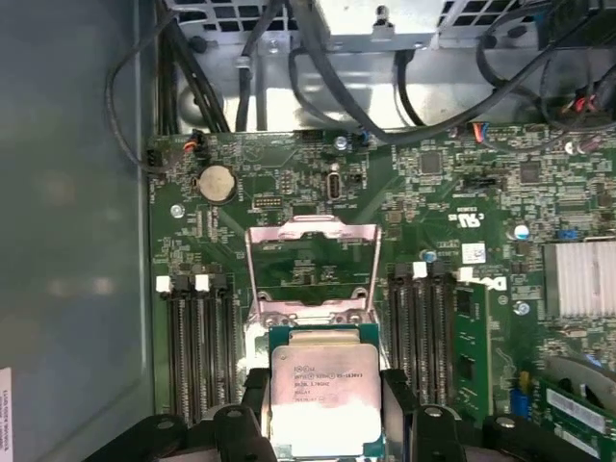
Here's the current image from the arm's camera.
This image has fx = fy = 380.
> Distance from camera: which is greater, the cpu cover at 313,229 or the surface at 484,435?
the cpu cover at 313,229
